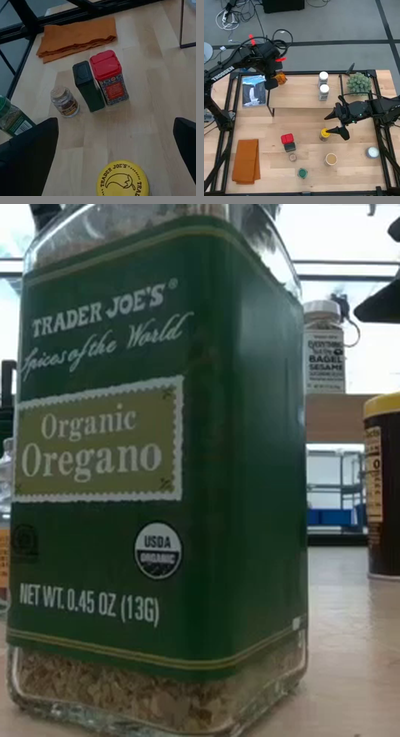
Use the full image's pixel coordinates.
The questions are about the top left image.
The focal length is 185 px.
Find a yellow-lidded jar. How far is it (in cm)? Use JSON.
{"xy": [122, 178], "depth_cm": 16.9}
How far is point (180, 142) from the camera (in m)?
0.098
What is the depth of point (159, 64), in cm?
39.5
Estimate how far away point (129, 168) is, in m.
0.174
